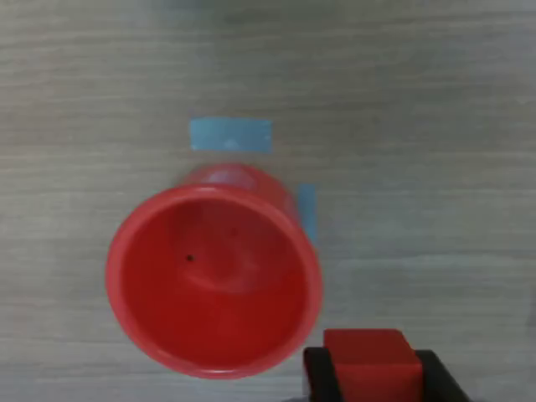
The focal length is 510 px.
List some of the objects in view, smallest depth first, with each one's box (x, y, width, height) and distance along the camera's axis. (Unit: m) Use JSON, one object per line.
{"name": "blue tape strip", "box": [189, 117, 83, 36], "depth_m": 0.278}
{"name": "blue tape strip", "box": [297, 183, 20, 62], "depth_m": 0.287}
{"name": "red cup", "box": [106, 163, 216, 216], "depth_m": 0.292}

